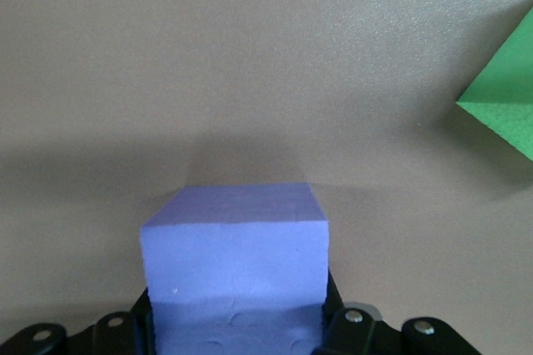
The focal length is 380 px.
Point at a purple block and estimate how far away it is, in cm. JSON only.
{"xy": [235, 254], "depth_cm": 11.5}
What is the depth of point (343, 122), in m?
0.17
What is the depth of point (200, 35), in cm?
16.8
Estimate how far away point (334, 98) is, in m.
0.17
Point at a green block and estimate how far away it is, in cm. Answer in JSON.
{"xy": [522, 95], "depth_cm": 12.8}
